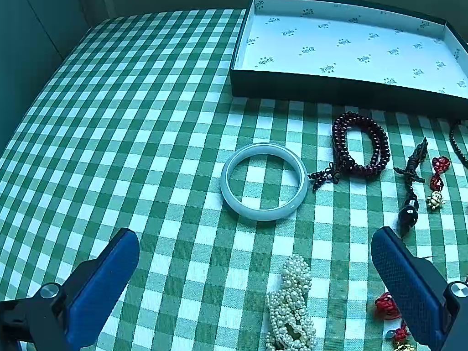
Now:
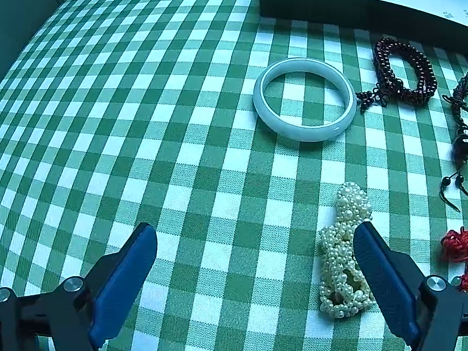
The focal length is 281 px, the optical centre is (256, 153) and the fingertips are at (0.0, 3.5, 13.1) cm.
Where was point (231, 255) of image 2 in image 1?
[200, 309]
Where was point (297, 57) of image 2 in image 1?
[260, 141]
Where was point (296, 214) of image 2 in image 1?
[250, 279]
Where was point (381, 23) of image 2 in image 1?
[343, 97]
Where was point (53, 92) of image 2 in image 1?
[57, 161]
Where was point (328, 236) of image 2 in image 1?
[271, 300]
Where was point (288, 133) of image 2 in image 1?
[247, 214]
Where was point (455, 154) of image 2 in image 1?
[399, 223]
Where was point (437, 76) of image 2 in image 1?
[393, 146]
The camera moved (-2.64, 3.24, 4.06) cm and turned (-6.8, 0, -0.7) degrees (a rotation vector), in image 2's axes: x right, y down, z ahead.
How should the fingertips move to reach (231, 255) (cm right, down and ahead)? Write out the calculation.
Match in image 1: (200, 309)
Lens distortion: too large to triangulate
Depth by eye ≈ 13.8 cm
Right of the camera ≈ -1.3 cm
Down from the camera ≈ 5.2 cm
Offset = (right, down, depth) - fingertips = (-1.3, 5.2, 13.8) - (0.0, 3.5, 13.1) = (-1.3, 1.7, 0.7) cm
Between the fingers? no
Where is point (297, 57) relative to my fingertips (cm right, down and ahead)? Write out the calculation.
Match in image 1: (260, 141)
Lens distortion: too large to triangulate
Depth by eye ≈ 19.2 cm
Right of the camera ≈ 2.9 cm
Down from the camera ≈ -6.9 cm
Offset = (right, down, depth) - fingertips = (2.9, -6.9, 19.2) - (0.0, 3.5, 13.1) = (2.9, -10.4, 6.1) cm
Between the fingers? no
